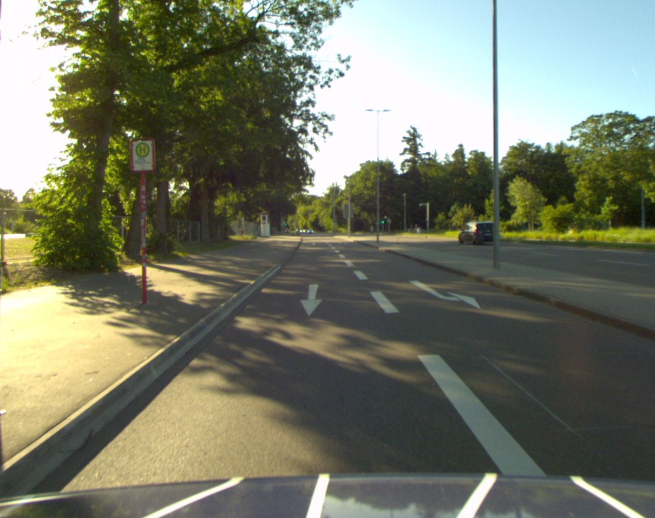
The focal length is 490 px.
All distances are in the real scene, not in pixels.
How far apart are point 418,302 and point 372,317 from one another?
1.90 m

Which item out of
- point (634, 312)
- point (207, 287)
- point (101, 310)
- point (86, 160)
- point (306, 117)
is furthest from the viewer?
point (306, 117)

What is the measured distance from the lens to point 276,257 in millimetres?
27241

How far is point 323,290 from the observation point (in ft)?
43.5

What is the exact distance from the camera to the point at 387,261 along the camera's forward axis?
22661mm

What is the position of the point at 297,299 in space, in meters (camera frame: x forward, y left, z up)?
(11.64, 0.72, -0.94)

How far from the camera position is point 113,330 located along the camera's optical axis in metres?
7.63

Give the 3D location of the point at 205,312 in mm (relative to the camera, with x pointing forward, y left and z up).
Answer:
(9123, 2255, -978)

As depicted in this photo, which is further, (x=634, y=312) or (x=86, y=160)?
(x=86, y=160)

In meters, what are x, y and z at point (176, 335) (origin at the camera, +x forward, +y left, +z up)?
(7.29, 2.22, -1.10)

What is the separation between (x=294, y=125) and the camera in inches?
1671

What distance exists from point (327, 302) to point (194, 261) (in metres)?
12.8

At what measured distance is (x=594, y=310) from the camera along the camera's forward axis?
28.2ft

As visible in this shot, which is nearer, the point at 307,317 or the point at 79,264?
the point at 307,317

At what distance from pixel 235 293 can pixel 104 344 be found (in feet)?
16.8

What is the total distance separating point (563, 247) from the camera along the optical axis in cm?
2779

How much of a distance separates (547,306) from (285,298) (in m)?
5.82

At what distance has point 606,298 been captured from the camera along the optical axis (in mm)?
9528

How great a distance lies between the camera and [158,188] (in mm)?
22736

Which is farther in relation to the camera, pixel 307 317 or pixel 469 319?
pixel 307 317

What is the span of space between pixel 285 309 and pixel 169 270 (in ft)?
29.3

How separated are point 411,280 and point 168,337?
9007mm

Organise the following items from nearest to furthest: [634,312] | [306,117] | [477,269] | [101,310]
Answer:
[634,312] → [101,310] → [477,269] → [306,117]
